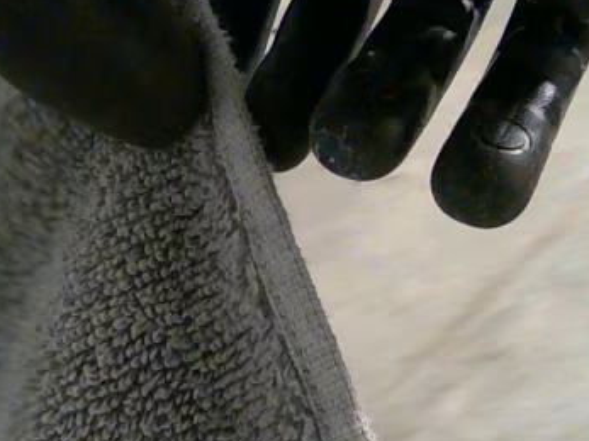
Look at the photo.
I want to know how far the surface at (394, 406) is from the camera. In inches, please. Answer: Roughly 23.9in
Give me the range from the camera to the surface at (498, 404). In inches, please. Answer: Roughly 23.5in
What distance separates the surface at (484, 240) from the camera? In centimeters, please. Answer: Roughly 68.2cm
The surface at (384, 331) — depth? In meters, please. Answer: Roughly 0.646m
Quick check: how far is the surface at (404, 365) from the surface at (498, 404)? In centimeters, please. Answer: Roughly 8.8cm
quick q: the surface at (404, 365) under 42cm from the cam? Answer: No
